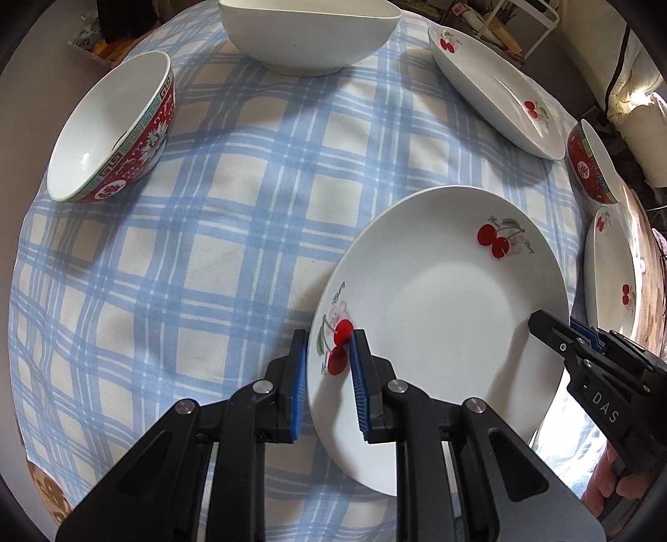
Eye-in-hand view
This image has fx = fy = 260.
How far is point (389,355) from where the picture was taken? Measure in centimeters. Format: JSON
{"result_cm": 13}
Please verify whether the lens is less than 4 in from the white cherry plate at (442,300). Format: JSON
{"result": false}
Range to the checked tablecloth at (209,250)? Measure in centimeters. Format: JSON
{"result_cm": 12}
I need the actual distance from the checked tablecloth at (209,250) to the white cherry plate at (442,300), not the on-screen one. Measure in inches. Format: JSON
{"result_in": 5}
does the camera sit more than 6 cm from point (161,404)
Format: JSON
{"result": true}
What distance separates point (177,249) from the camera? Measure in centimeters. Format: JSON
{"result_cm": 12}
